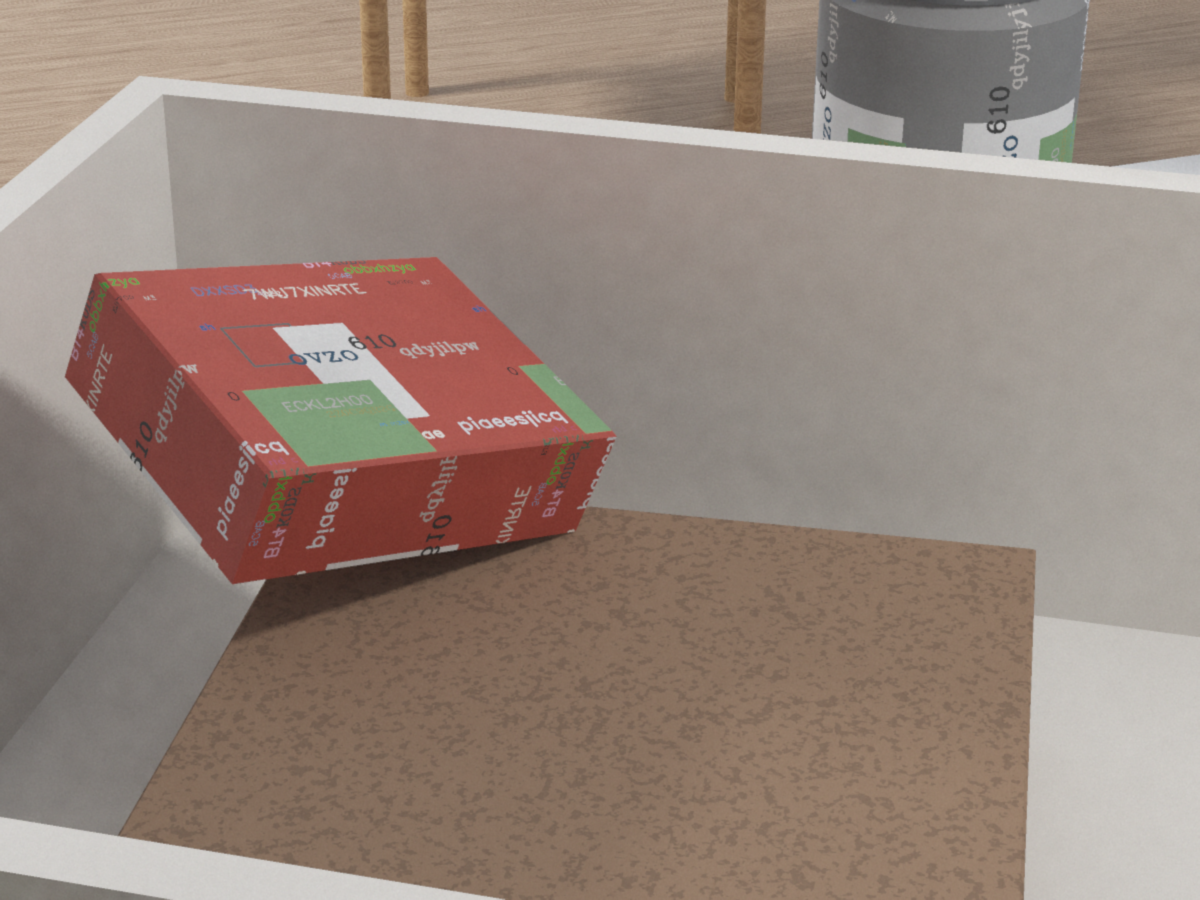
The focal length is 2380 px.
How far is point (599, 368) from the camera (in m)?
0.596
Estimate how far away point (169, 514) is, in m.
0.627
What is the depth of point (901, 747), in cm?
46.3
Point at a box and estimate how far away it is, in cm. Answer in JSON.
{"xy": [333, 412], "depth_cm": 48.6}
